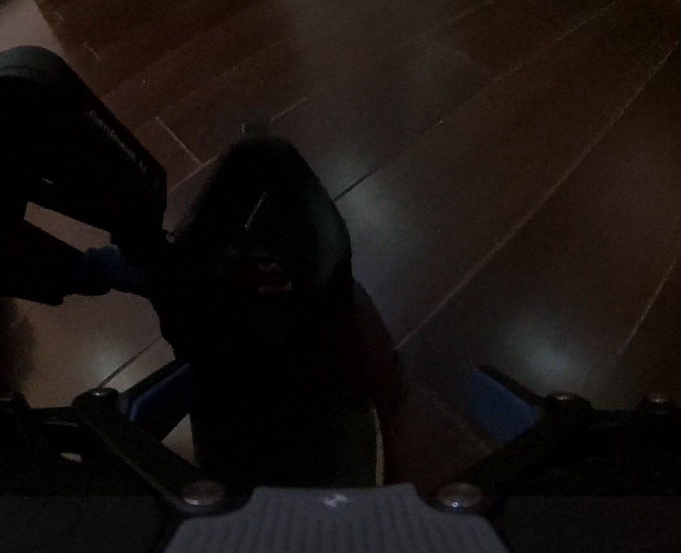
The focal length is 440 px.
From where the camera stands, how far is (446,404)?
0.250m

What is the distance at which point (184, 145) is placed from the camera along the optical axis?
37.6 cm

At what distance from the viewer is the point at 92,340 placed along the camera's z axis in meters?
0.293

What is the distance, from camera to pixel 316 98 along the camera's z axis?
38.6cm

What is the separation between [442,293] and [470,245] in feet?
0.141

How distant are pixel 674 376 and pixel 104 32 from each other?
82.1 cm

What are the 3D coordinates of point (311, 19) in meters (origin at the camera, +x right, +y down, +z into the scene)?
(-0.035, -0.311, 0.463)

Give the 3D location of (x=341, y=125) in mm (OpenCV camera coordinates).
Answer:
(1, -131, 365)

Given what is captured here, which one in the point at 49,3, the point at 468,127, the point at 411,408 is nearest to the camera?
the point at 411,408

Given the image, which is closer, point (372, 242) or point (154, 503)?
point (154, 503)

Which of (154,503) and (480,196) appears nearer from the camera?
(154,503)

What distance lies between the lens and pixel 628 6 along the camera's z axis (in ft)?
1.495

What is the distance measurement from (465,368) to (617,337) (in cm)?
11.2

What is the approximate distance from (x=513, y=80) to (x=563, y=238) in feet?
0.613

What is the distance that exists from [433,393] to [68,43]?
29.82 inches

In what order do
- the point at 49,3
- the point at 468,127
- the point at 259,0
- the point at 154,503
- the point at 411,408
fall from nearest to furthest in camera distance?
the point at 154,503
the point at 411,408
the point at 468,127
the point at 259,0
the point at 49,3

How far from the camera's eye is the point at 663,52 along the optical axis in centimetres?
39.9

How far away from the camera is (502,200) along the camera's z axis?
0.311 meters

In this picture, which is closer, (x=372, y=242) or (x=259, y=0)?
(x=372, y=242)

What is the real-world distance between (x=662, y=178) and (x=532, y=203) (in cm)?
14.8

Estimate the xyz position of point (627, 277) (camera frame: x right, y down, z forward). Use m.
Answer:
(0.210, 0.002, 0.271)

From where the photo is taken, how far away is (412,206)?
1.036 feet

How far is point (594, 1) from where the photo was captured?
459 mm
